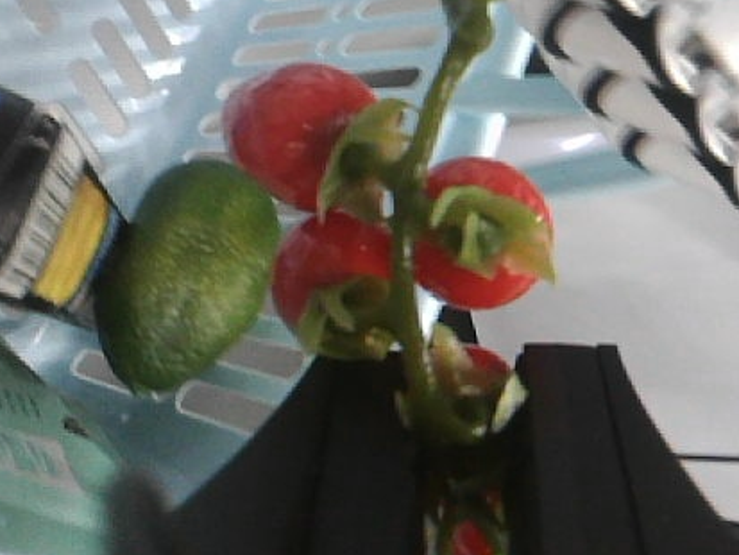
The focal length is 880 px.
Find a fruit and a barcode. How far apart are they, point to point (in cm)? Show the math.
Fruit: at (183, 285), depth ≈ 26.6 cm
Barcode: at (50, 203), depth ≈ 25.1 cm
Difference across the image ≈ 4.1 cm
Depth difference = 26.6 - 25.1 = 1.5 cm
Total distance = sqrt(difference across the image^2 + depth difference^2) = sqrt(4.1^2 + 1.5^2) = 4.4 cm
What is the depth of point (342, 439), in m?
0.089
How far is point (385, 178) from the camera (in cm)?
12.2
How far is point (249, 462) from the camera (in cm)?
8.4
